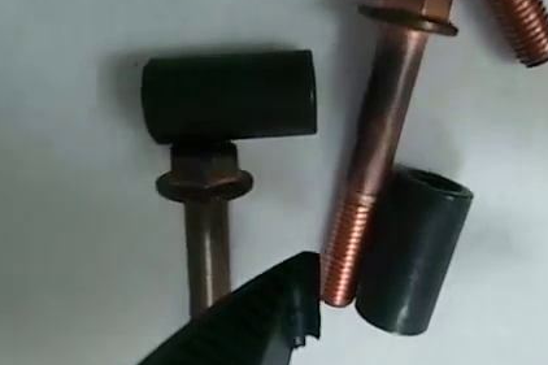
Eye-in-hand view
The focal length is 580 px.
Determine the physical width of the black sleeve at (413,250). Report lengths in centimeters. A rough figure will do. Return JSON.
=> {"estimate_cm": 2}
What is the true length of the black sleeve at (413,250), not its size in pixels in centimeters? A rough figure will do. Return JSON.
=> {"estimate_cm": 4}
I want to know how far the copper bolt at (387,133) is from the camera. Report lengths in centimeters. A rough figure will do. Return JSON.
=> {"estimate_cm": 12}
